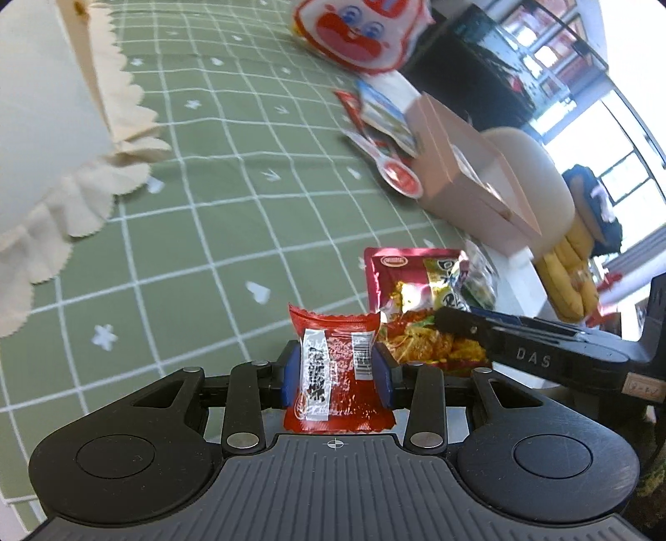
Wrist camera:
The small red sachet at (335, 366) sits 137 mm from the camera.
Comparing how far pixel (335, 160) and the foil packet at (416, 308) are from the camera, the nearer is the foil packet at (416, 308).
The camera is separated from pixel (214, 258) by 190 mm.
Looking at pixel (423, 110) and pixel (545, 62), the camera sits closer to pixel (423, 110).
